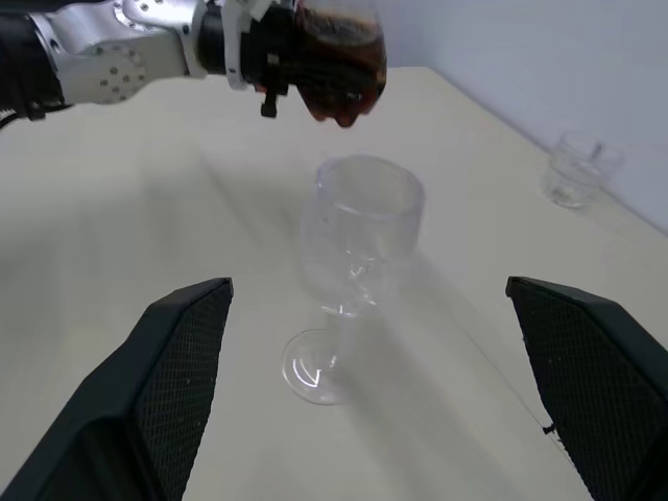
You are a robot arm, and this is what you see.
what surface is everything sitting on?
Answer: A plain, pale cream tabletop.
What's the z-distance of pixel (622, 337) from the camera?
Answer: ~6.8 cm
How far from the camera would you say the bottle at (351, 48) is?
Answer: ~30.1 cm
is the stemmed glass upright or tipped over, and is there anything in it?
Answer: It's standing upright and looks empty.
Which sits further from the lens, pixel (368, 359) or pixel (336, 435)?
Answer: Pixel (368, 359)
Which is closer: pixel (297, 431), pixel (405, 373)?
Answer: Pixel (297, 431)
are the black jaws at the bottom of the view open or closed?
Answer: Open, wide apart
